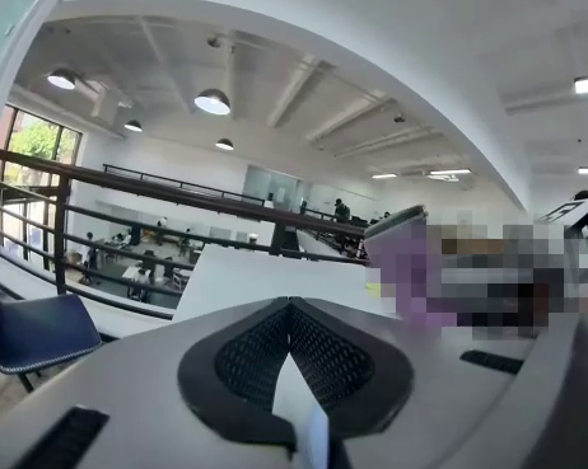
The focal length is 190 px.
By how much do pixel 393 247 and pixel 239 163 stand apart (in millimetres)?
6331

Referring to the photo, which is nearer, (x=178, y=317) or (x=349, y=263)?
(x=178, y=317)

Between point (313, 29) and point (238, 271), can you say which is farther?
point (313, 29)

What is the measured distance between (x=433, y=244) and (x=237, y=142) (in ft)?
20.723

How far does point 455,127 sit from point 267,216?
2.029m

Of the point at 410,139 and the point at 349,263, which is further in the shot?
the point at 410,139

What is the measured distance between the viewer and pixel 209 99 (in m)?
2.045

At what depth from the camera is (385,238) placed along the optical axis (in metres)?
0.176

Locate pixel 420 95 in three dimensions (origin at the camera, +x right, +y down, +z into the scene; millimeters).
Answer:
(1096, -1121, 1192)

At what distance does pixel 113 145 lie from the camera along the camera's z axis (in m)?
4.387

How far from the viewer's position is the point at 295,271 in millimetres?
859

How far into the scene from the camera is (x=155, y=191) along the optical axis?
84.3 centimetres

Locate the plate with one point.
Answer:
(311, 426)

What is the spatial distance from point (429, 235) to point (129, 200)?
7.856m

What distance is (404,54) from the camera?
1.081 metres

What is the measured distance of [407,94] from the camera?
48.21 inches

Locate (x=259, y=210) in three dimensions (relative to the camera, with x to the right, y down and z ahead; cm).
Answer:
(-19.3, -13.1, 103.6)

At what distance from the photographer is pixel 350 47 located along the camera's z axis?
93.3 centimetres
